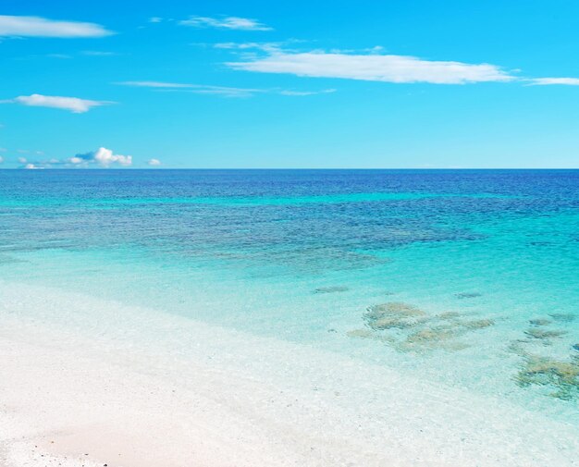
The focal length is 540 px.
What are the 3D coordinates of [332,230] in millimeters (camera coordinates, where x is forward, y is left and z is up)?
(39125, -3116, 201)

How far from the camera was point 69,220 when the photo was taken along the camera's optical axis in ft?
145

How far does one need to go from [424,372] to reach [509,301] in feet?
26.5

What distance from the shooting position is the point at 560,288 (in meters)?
21.2

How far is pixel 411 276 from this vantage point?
23.5 meters

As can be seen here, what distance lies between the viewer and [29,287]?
2116 centimetres

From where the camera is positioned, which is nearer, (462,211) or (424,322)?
(424,322)

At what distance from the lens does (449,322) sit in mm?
16953

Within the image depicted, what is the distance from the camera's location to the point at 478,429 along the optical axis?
1022 cm

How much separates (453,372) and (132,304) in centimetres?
1115

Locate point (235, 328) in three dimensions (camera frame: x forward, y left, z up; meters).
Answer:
(16.28, 1.63, -2.87)

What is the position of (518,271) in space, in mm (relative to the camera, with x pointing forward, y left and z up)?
(24484, -10379, -1719)

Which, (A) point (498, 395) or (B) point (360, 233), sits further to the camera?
(B) point (360, 233)

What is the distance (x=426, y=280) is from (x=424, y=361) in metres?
9.33

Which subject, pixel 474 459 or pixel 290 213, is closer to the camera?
pixel 474 459

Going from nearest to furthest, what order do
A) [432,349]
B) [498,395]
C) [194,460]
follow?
1. [194,460]
2. [498,395]
3. [432,349]

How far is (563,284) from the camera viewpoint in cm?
2195

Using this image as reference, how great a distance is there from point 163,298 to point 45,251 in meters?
12.8

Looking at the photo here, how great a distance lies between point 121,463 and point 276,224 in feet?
112

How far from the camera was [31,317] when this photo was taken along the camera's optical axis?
17156mm

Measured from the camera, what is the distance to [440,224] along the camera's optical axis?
141 feet

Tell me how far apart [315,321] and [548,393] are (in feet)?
23.4

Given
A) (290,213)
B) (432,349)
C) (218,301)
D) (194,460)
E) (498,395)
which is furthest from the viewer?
(290,213)
